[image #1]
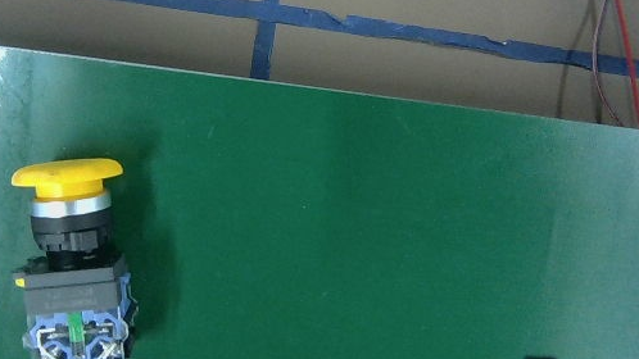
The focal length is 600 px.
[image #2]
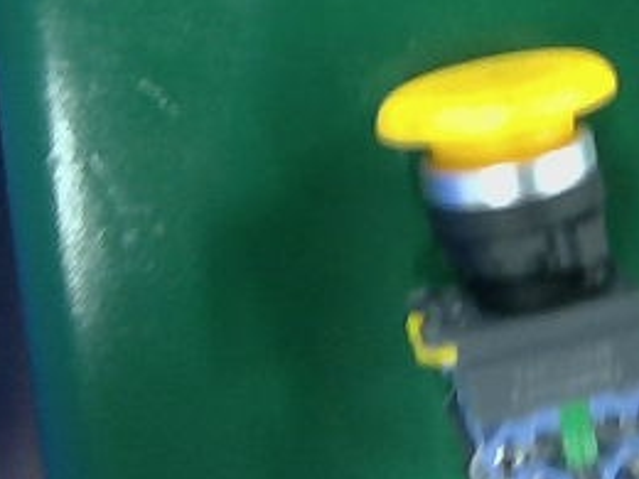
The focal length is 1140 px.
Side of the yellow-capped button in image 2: right.
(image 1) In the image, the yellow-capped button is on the left.
